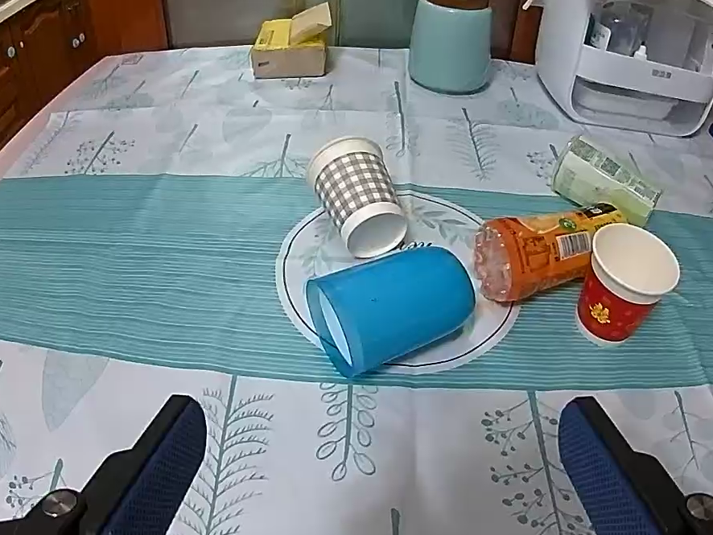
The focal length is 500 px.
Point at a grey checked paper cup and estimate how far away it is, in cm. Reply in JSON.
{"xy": [349, 176], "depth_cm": 39.0}
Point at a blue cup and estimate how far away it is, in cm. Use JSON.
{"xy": [377, 310], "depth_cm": 30.7}
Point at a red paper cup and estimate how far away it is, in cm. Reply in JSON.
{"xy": [631, 274], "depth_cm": 31.7}
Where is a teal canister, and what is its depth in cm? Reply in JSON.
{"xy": [452, 17], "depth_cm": 55.4}
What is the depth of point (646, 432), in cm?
30.4
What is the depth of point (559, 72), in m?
0.58
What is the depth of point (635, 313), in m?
0.32
